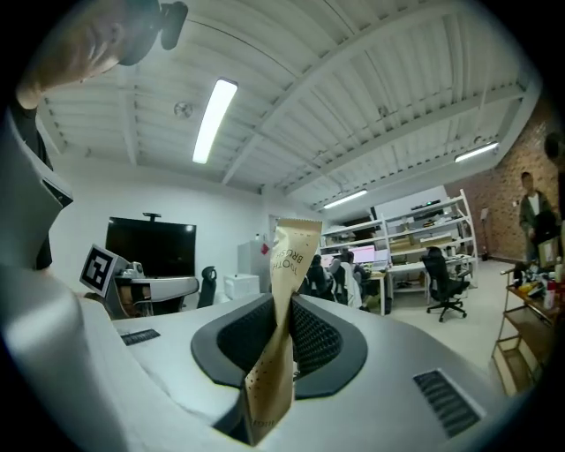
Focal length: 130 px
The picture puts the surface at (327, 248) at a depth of 581 cm.
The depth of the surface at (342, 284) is 281 cm.
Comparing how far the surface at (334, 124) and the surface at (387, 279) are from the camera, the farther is the surface at (387, 279).
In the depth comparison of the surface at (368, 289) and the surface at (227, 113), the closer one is the surface at (227, 113).
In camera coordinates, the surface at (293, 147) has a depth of 282 cm.
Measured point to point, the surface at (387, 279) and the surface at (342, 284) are 140 cm apart.
